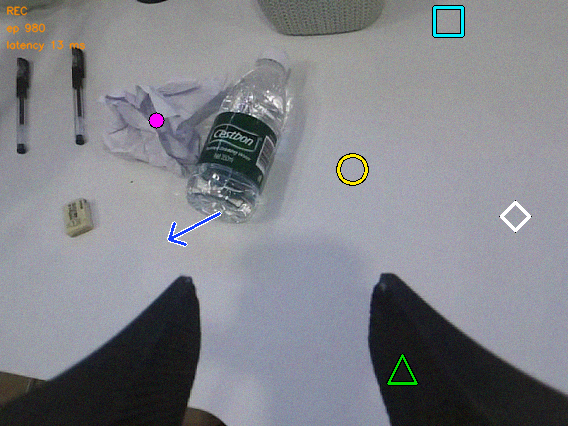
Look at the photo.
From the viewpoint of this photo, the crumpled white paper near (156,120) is 361 mm away.
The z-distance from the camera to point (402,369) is 93 mm.
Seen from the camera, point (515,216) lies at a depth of 349 mm.
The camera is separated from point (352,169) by 396 mm.
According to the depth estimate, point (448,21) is 456 mm from the camera.
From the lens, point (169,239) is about 398 mm away.
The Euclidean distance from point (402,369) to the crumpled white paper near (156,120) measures 315 mm.
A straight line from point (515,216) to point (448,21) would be 224 mm long.
